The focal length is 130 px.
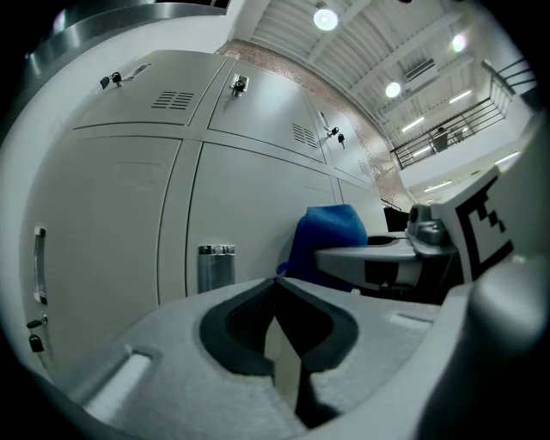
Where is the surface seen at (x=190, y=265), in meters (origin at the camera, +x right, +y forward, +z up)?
(-0.094, 0.124, -0.052)

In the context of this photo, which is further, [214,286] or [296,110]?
[296,110]

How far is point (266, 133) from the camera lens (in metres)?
0.225

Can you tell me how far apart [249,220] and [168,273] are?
11.6cm

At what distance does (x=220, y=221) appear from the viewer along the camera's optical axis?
15.2 cm

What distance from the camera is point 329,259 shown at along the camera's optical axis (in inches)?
4.65

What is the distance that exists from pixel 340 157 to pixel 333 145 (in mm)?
43

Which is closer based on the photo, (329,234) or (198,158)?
(329,234)

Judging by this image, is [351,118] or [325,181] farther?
[351,118]

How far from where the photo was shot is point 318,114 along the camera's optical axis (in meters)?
0.361

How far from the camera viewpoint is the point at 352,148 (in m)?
0.411

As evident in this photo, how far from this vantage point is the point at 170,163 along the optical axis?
0.136m

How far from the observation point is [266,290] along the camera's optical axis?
0.290ft

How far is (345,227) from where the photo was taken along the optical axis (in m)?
0.132

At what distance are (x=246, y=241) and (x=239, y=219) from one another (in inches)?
1.14

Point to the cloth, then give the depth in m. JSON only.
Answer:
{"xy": [326, 245], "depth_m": 0.133}

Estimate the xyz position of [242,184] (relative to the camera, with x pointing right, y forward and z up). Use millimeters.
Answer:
(-46, 177, 48)

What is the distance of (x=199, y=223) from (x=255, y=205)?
76 millimetres
